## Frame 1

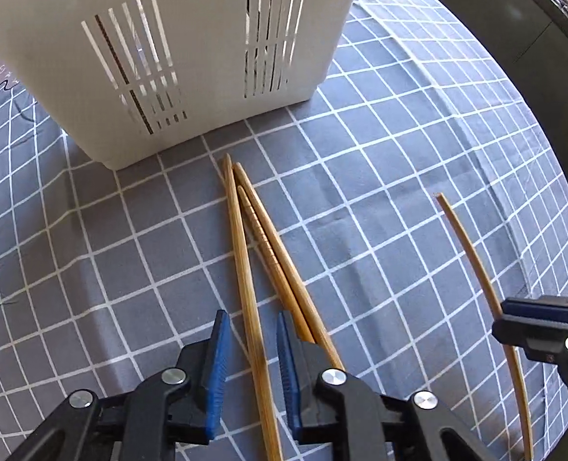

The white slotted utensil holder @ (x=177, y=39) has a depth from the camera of 86 mm.
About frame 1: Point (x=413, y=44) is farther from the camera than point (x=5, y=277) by 86 mm.
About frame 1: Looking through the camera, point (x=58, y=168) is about 142 mm away.
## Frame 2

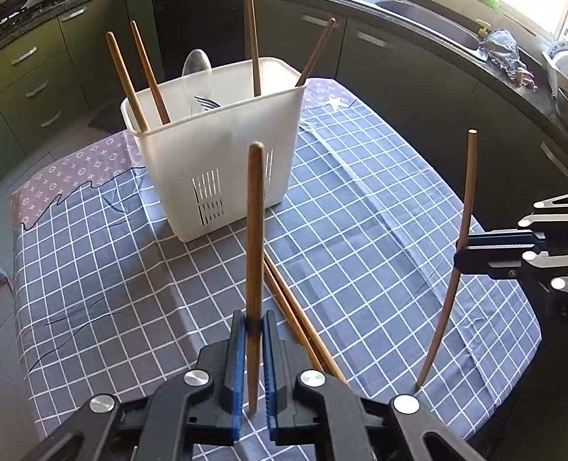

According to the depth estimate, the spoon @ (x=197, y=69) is 222 mm from the camera.
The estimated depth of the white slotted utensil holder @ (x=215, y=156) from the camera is 233 mm.
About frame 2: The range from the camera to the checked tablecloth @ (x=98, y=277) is 282 mm.
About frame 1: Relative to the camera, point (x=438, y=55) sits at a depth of 209 mm.
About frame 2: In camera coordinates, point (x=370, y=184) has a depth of 388 mm.
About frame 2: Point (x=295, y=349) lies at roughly 96 mm from the camera.
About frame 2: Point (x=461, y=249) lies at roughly 156 mm from the camera.
